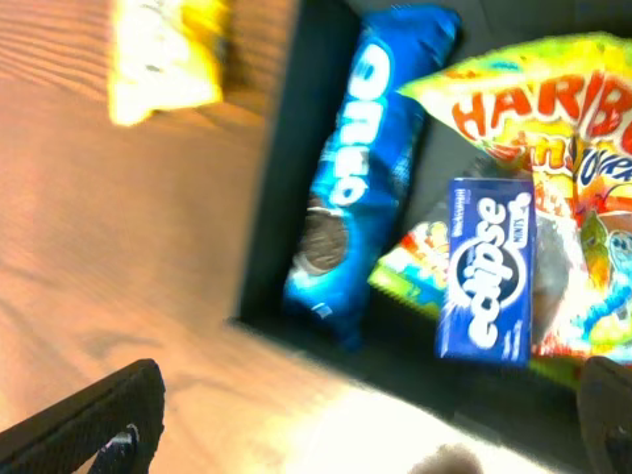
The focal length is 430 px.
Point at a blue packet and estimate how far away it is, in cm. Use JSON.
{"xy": [360, 186], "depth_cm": 21.3}
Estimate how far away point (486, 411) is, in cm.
17.6
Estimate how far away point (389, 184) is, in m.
0.223
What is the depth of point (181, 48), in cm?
28.3
